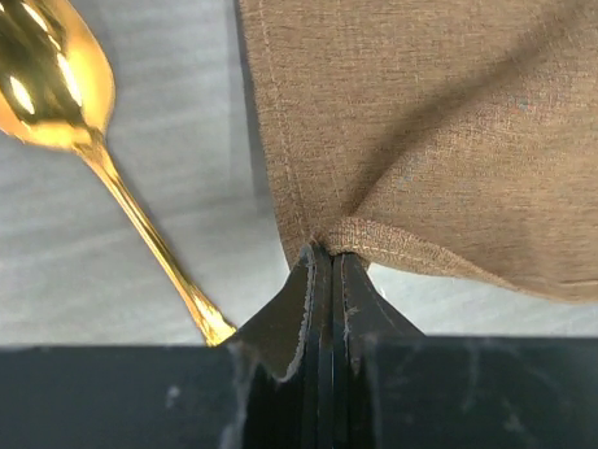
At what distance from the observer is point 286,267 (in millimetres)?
208

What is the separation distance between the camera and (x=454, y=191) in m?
0.21

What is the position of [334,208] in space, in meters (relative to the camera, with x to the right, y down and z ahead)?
(0.014, -0.007, 0.205)

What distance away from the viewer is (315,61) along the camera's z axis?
0.646ft

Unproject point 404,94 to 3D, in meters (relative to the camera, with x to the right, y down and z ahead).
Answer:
(0.044, -0.054, 0.206)

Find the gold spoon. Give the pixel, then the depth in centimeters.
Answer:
[23, 48], 15.0 centimeters

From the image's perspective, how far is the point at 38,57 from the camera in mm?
152

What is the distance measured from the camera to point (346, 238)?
0.15 metres

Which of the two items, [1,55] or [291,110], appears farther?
[291,110]

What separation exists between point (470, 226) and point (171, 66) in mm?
137

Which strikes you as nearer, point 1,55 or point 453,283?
point 1,55

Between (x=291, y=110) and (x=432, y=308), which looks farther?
(x=432, y=308)

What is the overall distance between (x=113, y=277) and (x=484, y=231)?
0.15 meters

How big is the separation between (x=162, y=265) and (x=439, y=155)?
117 mm

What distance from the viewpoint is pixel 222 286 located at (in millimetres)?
203

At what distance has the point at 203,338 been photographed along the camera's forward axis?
0.670 ft

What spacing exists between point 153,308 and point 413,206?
4.30 inches

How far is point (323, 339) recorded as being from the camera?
8.5cm
